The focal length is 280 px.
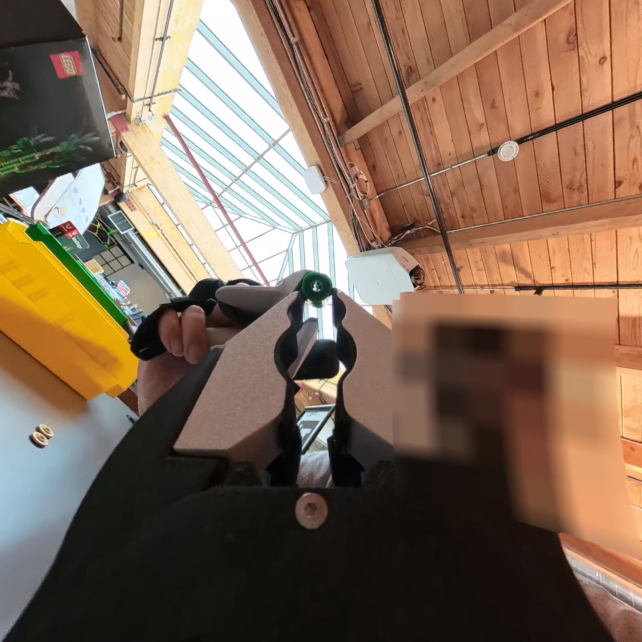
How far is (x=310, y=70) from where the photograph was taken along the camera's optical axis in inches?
93.55

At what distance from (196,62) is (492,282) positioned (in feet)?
19.665

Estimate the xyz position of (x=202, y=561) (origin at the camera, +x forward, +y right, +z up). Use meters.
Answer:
(0.045, -0.019, -0.039)

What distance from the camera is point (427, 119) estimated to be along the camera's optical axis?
230.1cm

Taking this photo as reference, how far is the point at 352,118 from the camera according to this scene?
2.742m

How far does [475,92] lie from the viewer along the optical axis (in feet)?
6.561

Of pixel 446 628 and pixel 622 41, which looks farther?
pixel 622 41

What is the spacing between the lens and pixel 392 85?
2334 millimetres

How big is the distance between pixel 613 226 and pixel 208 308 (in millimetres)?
2569

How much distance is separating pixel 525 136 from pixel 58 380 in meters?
2.795

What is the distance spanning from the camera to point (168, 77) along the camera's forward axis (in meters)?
4.691

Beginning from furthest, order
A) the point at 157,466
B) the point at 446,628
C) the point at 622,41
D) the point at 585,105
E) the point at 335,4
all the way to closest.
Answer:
the point at 335,4 → the point at 585,105 → the point at 622,41 → the point at 157,466 → the point at 446,628

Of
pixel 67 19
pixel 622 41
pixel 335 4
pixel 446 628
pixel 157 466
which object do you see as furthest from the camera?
pixel 335 4

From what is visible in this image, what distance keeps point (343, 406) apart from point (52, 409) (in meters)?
0.444

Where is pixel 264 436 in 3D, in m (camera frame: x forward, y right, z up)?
(0.069, -0.014, -0.029)

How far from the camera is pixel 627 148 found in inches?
66.53

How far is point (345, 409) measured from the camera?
2.89 inches

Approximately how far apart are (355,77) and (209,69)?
382.6 cm

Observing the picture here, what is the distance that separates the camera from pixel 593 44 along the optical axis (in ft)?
5.041

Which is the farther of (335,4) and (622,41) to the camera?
(335,4)

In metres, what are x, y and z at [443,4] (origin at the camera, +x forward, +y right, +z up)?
(1.824, 0.815, 2.109)

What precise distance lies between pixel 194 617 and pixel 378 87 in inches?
126.56
